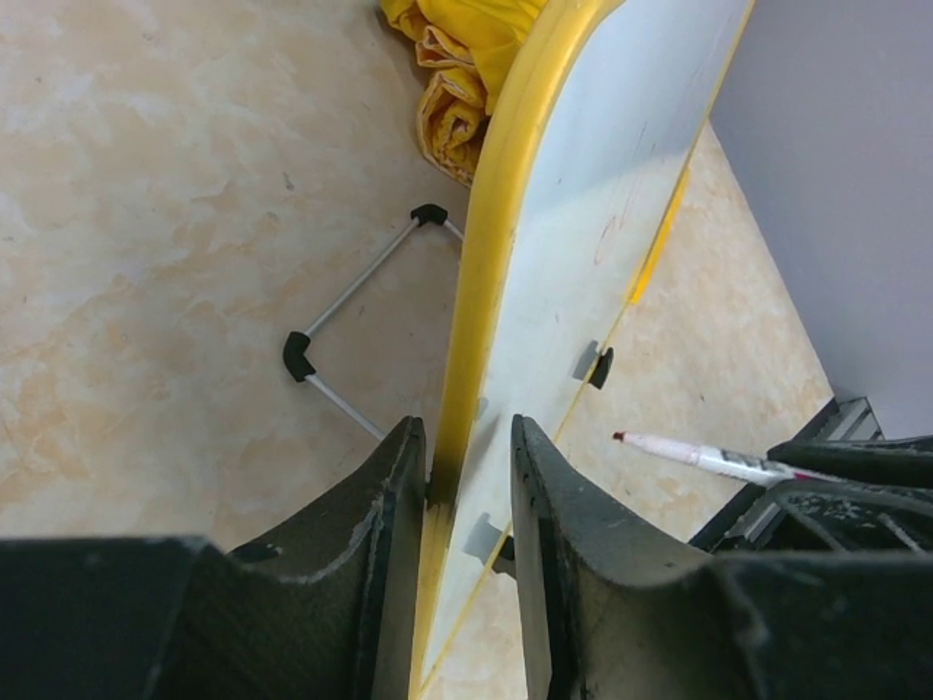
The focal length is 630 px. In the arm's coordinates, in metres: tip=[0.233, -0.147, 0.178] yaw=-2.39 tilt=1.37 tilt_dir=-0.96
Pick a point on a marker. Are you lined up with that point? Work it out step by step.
Marker: at (745, 467)
Going straight down, the gripper lands at: (466, 431)
Offset right in the image ≈ 0.141 m
Offset up in the image ≈ 0.018 m (as if seen from straight overhead; perspective puts the point's pixel below the landing spot)
Image right, in the arm's axes = (cos(yaw), sin(yaw)) = (cos(-2.39), sin(-2.39)) = (-0.731, -0.683)
Image up, in the arm's axes = (-sin(yaw), cos(yaw)) = (0.683, -0.731)
Move = offset right · image right + offset up · image up = 0.141 · (-0.731, -0.683) + 0.018 · (0.683, -0.731) = (-0.091, -0.109) m
Target = tip + move = (0.233, -0.147) + (-0.091, -0.109) = (0.142, -0.256) m
Length of the move = √((-0.091)² + (-0.109)²) = 0.142 m
Lined up (within 0.02 m)? 0.142 ≥ 0.02, so no
